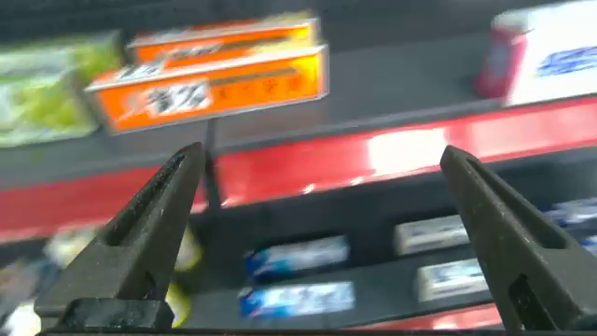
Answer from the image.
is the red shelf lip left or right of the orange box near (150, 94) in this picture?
right
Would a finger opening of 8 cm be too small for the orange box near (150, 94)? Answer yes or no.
no
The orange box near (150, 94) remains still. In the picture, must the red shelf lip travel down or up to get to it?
up
